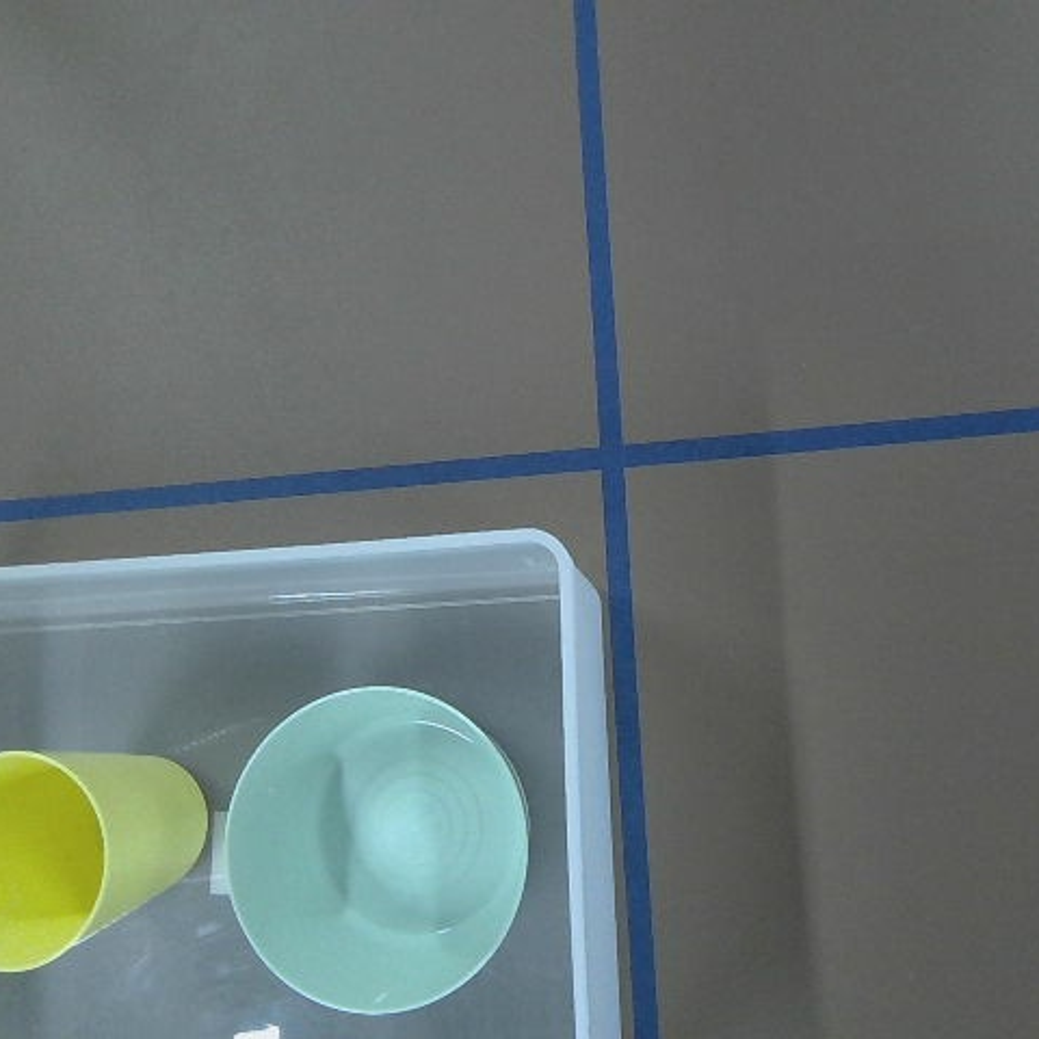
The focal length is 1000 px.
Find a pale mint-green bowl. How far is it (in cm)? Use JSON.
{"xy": [377, 823], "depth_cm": 43.1}
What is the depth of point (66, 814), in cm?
42.4
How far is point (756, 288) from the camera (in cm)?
43.6
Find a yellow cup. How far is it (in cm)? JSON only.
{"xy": [70, 838], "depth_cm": 42.4}
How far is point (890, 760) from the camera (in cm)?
40.6
